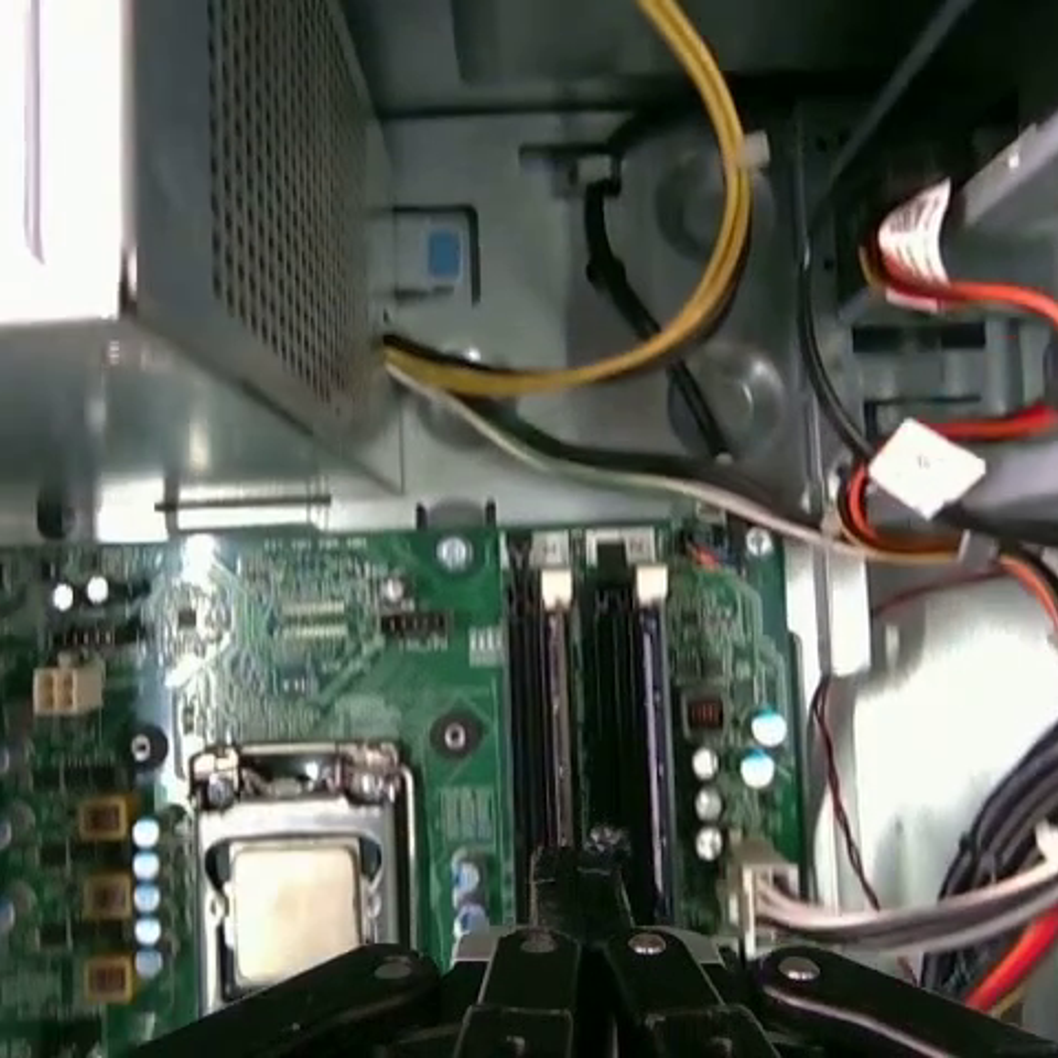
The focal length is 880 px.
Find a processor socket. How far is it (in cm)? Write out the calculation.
Position in the image: (307, 832)
Endpoints: (200, 878), (412, 871)
Size in the image = √((412 - 200)² + (878 - 871)²) = 212 px
Physical size ≈ 4.9 cm
Distance from the camera = focal length × physical size / size in the image = 880 × 4.9 / 212 = 20.3 cm
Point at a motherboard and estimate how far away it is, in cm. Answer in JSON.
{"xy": [135, 781], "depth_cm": 20.8}
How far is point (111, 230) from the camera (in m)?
0.070
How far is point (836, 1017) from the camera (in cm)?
9.3
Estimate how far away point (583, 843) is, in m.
0.199
